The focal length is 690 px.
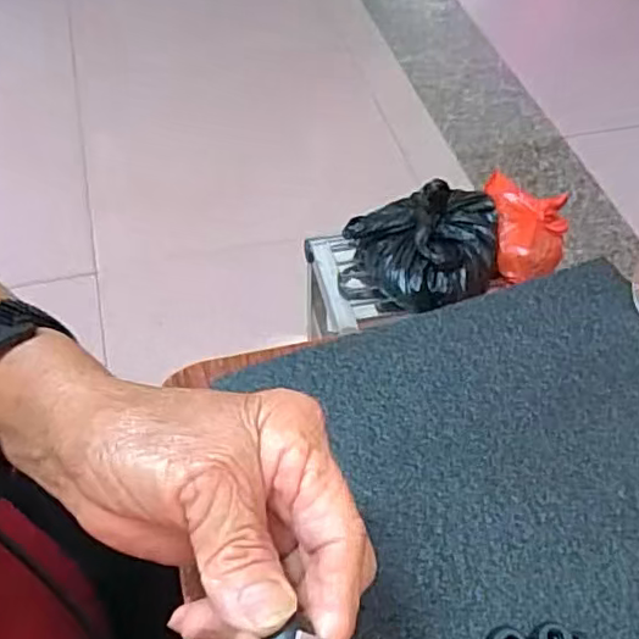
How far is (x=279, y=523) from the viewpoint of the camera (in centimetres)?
22.8

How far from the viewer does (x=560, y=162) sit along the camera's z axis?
4.434 ft

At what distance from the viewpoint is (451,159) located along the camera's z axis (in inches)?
54.24

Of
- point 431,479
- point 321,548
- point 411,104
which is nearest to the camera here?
point 321,548

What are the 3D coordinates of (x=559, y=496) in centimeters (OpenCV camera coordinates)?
(11.3, 8.4, 31.2)

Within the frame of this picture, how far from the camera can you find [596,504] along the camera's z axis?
12.18 inches

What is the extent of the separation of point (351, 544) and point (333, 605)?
0.061ft

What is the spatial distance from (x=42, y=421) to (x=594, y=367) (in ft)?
0.894

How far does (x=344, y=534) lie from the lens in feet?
0.668

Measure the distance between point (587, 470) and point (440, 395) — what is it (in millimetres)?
80

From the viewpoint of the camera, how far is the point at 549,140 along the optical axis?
140.6 cm

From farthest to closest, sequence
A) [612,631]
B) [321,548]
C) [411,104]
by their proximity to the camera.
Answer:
[411,104], [612,631], [321,548]

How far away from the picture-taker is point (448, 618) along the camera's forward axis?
0.901 feet

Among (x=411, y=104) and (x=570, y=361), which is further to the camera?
(x=411, y=104)

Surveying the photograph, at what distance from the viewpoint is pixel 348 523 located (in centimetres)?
20.6

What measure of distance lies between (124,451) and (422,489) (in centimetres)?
15.3

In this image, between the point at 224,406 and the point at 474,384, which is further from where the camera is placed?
the point at 474,384

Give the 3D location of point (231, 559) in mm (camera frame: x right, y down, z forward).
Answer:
(-26, 72, 202)

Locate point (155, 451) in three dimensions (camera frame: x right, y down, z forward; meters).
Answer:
(-0.049, 0.041, 0.209)

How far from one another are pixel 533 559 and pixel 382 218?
593 mm

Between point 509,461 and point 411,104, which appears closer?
point 509,461

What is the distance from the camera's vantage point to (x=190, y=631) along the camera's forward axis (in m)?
0.208

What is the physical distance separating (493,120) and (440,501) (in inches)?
51.21
